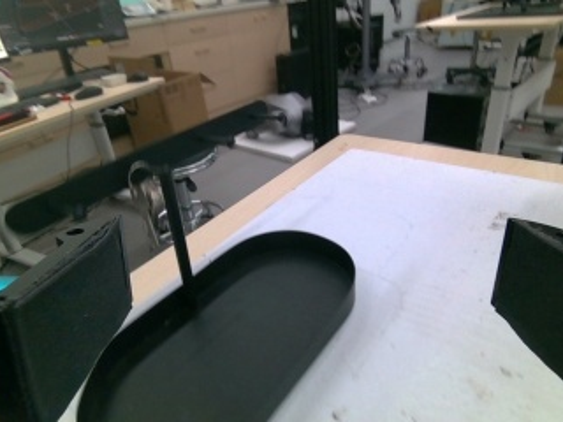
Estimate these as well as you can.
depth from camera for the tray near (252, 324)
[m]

Around 0.38 m.

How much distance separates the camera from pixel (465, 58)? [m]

Around 4.41 m.

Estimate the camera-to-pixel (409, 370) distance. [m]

Around 0.32 m.

